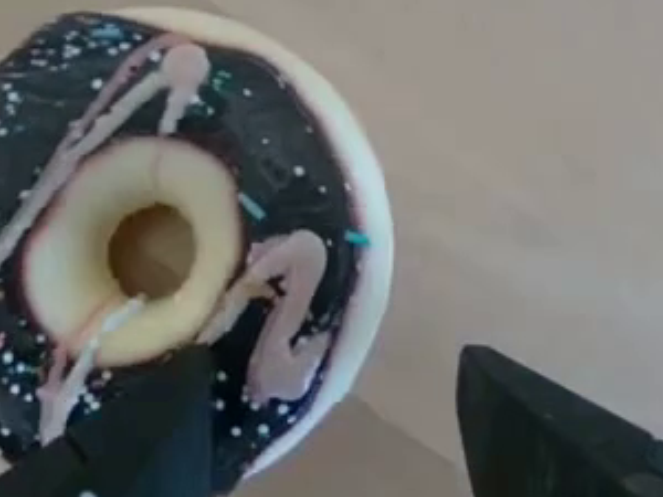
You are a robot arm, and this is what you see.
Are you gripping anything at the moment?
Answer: No, your jaws look open and aren't clearly gripping anything, though one overlaps the donut in view.
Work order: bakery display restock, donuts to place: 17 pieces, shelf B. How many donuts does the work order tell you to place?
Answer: 17 pieces
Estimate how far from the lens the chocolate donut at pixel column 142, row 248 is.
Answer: 125 mm.
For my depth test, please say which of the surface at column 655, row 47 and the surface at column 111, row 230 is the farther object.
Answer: The surface at column 655, row 47.
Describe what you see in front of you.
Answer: A donut with dark icing, pale pink drizzle and white and teal sprinkles sits on a plain tan surface, with your two dark gripper jaws at the bottom of the view.
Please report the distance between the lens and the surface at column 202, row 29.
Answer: 119 mm.
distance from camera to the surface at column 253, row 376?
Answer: 112 mm.
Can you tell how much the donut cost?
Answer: I can't tell the donut's price from this photo.
